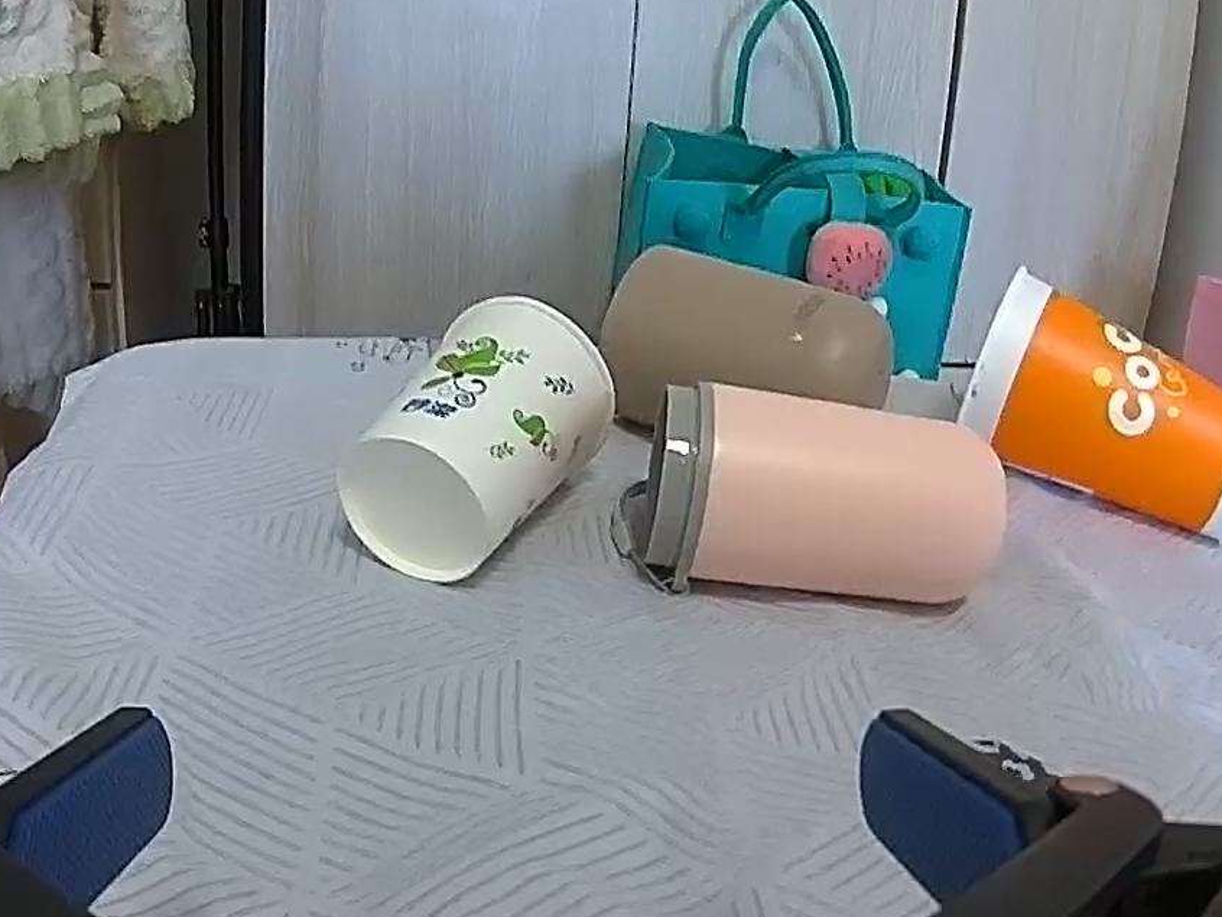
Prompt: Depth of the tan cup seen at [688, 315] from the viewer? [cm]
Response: 41.5

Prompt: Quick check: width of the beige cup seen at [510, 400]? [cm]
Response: 5.5

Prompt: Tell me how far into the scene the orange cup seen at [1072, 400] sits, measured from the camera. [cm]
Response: 40.8

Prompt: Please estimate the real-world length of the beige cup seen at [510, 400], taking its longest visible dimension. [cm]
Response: 10.1

